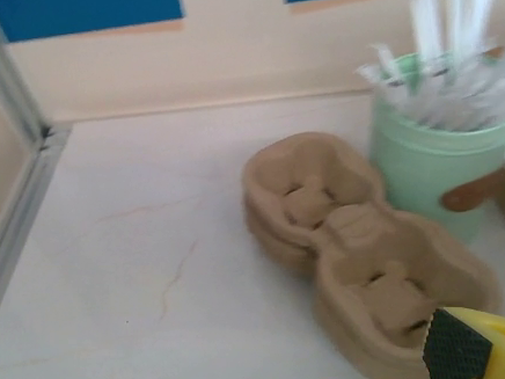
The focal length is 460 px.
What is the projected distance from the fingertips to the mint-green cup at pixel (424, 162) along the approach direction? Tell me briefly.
24.1 cm more.
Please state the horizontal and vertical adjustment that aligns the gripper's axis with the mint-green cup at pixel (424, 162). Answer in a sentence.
Shift 17.4 cm to the right and 7.7 cm down.
